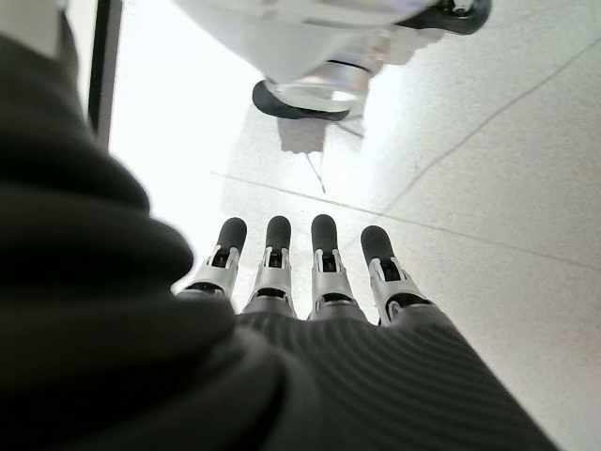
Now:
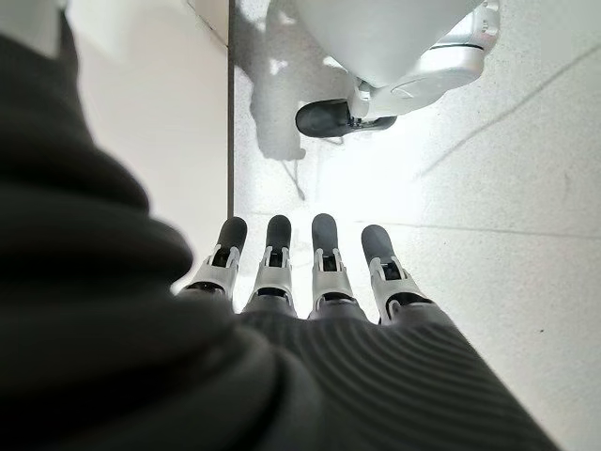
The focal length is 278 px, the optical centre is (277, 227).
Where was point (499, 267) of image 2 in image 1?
[351, 242]
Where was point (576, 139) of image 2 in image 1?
[431, 132]
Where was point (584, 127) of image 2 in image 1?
[441, 121]
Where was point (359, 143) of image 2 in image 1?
[244, 104]
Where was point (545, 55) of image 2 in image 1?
[417, 46]
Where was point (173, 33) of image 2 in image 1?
out of view
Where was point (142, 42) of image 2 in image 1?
out of view
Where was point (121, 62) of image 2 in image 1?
out of view
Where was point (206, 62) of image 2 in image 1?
out of view
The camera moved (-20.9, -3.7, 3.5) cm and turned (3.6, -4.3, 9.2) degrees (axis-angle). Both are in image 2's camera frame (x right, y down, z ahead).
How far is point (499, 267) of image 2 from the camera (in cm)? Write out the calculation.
Match in image 1: (351, 242)
Lens distortion: small
Without the rotation = (351, 242) rotated by (-3.6, 4.3, -9.2) degrees = (377, 246)
Parallax in x = 377 - 499 = -122 px
Pixels from centre = 377 - 277 = 100 px
Depth = (focal length * move right - pixels from centre * move ahead) / parallax = (278 * (-20.9) - 100 * 3.5) / (-122) = (-5810.2 - 350) / (-122) = -6160.2 / (-122) = 50.5 cm
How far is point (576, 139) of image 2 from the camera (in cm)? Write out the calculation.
Match in image 1: (431, 132)
Lens distortion: too large to triangulate
Depth ~ 44.4 cm
